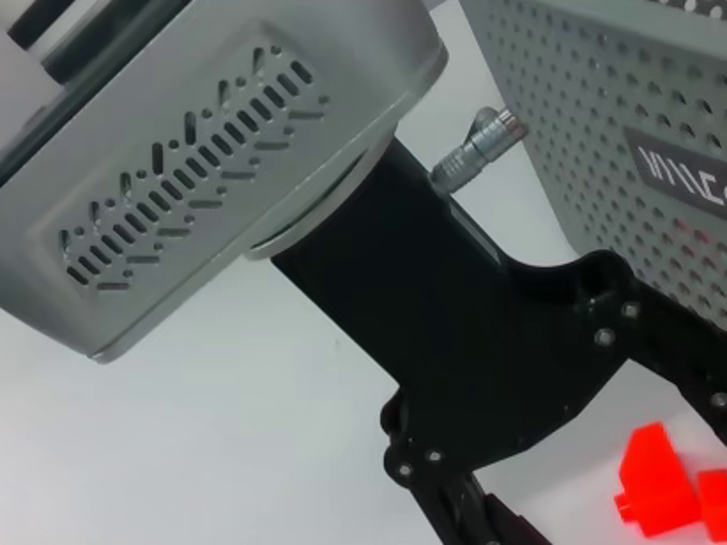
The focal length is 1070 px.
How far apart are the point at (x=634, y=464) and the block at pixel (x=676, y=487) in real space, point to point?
The point at (x=634, y=464) and the block at pixel (x=676, y=487) are 1.6 cm apart.
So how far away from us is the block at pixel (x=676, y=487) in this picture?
From the lens, the block at pixel (x=676, y=487) is about 33.9 cm away.
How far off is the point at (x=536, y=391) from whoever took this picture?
The point at (x=536, y=391) is at a depth of 27.6 cm.
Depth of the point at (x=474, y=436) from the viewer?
In camera coordinates, the point at (x=474, y=436) has a depth of 28.2 cm.
